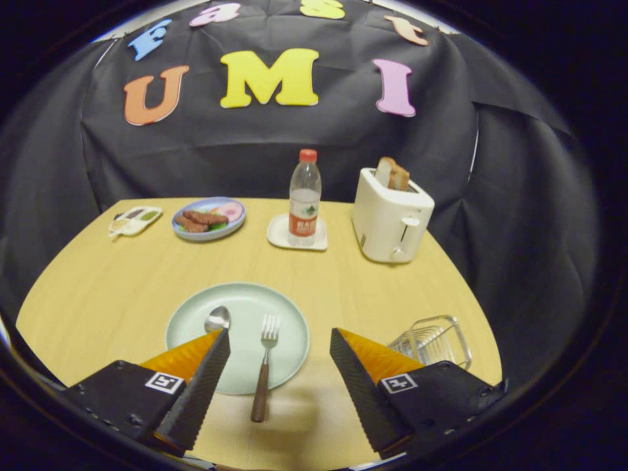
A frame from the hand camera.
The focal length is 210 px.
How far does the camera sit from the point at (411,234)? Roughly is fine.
Roughly 0.39 metres.

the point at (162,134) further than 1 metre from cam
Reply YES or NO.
NO.

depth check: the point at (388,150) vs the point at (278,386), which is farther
The point at (388,150).

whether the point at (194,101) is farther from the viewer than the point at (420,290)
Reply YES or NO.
YES.

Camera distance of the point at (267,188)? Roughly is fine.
Roughly 0.78 metres.

